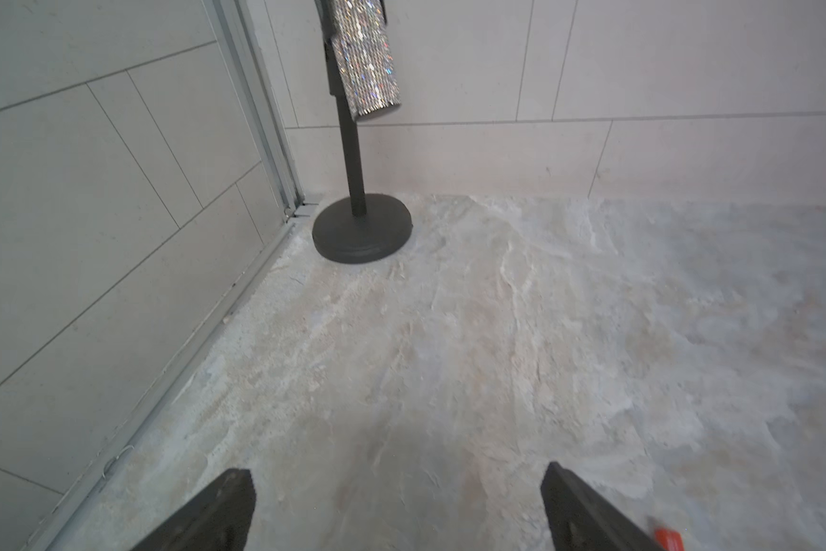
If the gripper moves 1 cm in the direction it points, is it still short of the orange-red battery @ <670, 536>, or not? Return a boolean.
true

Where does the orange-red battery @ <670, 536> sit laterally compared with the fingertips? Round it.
13 cm to the right

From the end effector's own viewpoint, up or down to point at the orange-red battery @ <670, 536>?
down

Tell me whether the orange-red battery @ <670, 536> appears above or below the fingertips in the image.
below

